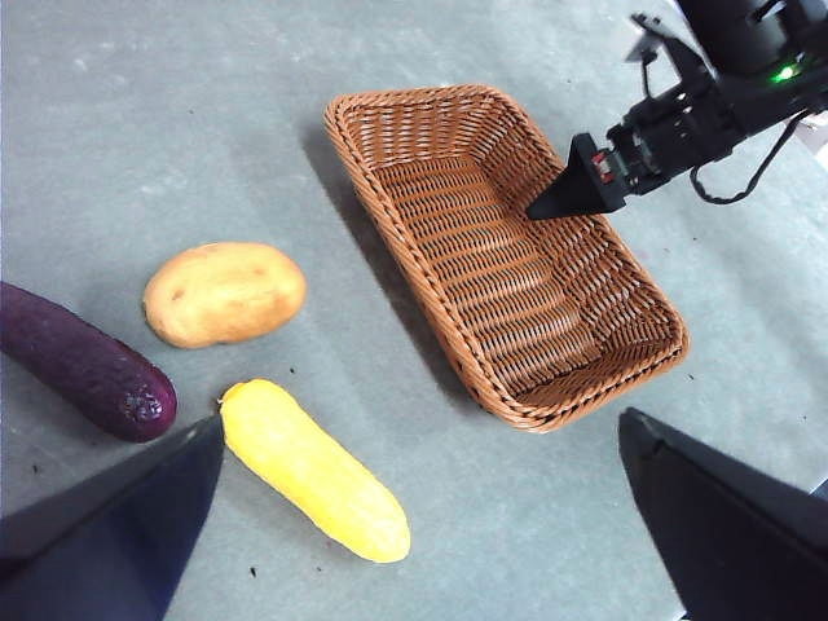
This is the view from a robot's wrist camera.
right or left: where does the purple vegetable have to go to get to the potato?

Right

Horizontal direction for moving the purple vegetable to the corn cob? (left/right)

Right

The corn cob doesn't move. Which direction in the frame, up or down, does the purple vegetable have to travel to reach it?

Down

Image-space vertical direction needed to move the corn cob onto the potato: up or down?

Up

